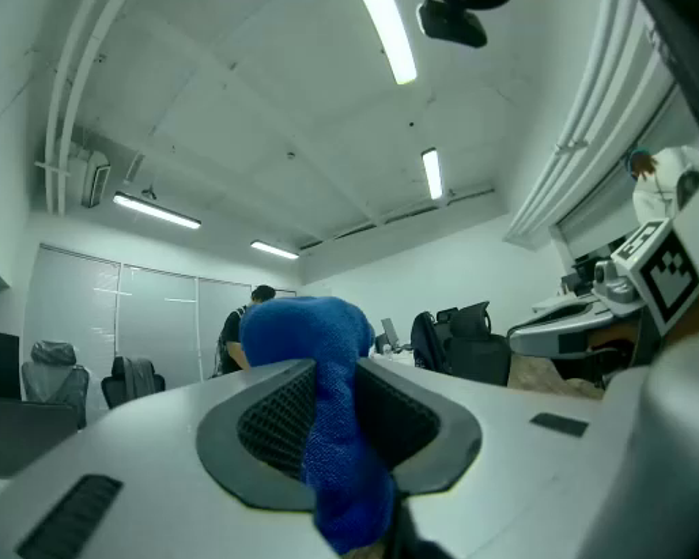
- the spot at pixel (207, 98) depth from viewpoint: 1.31 m
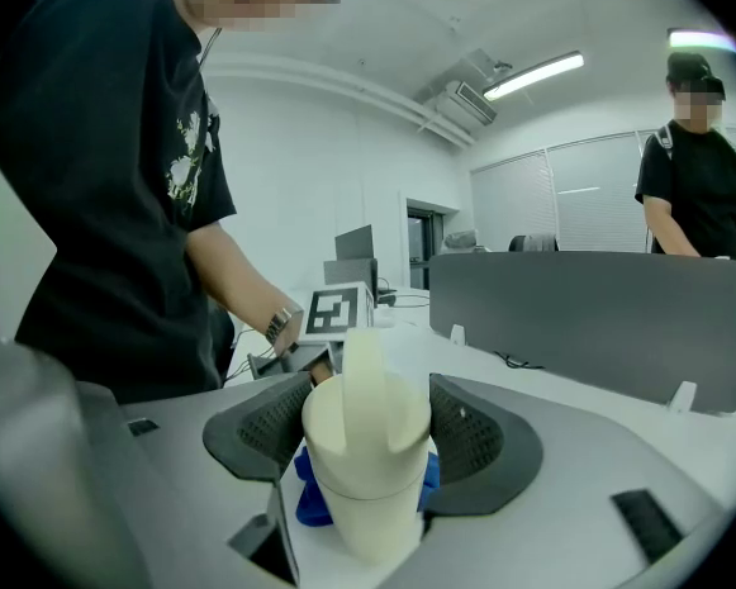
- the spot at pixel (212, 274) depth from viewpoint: 0.24 m
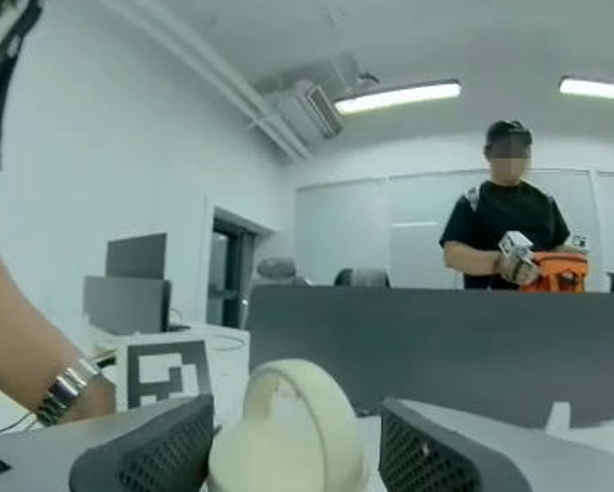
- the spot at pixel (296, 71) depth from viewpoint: 2.69 m
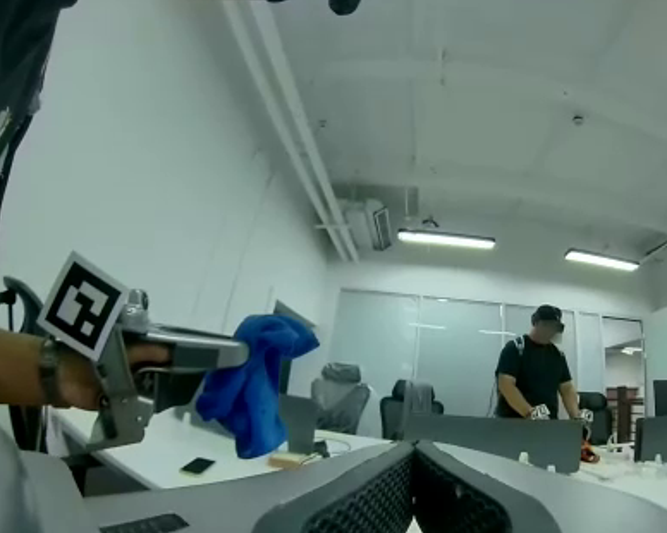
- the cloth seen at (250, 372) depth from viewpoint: 0.26 m
